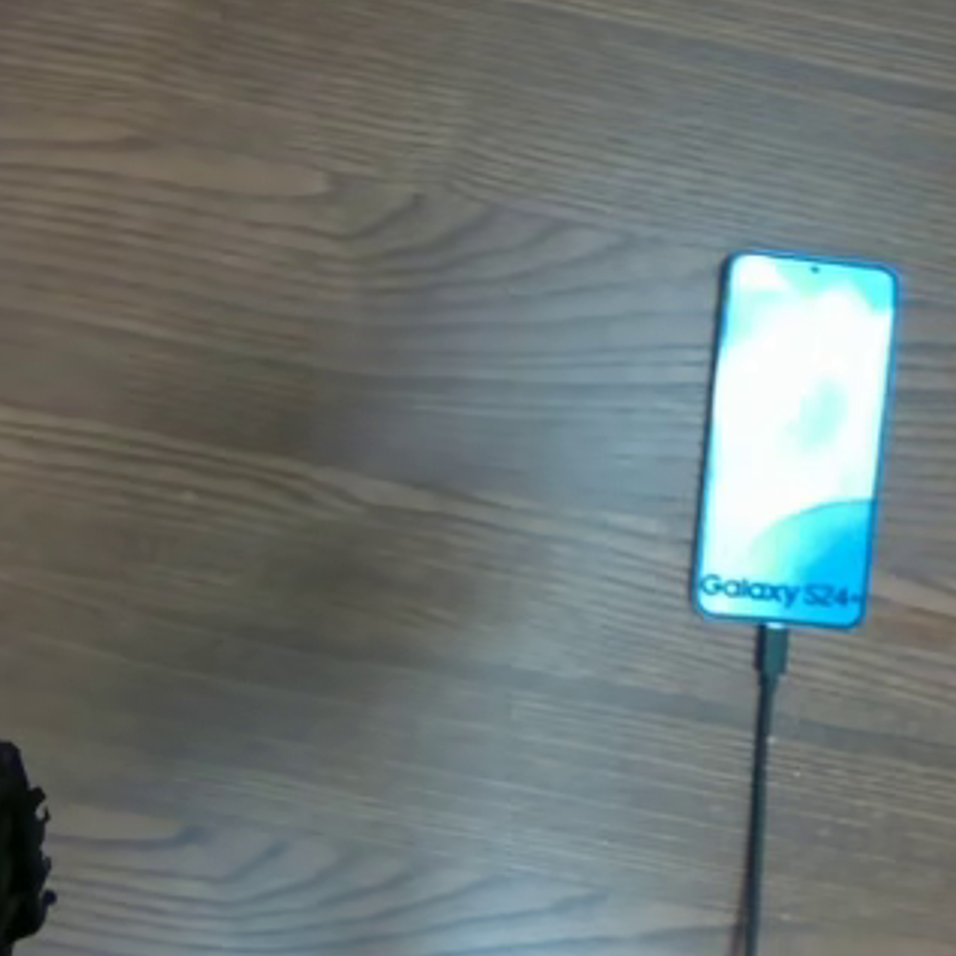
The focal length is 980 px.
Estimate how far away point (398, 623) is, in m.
0.418
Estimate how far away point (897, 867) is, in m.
0.432
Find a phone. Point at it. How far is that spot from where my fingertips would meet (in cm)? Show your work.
Where the fingertips would meet: pixel (497, 801), depth ~ 9.5 cm
Phone: pixel (801, 359), depth ~ 41.8 cm
Forward = object depth - fingertip depth = 41.8 - 9.5 = 32.3 cm
Right of the fingertips ~ 12.7 cm
Down from the fingertips ~ -7.5 cm
Straight-line distance = sqrt(forward**2 + right**2 + down**2) = sqrt(32.3**2 + 12.7**2 + (-7.5)**2) = 35.5 cm
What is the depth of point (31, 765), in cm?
41.1
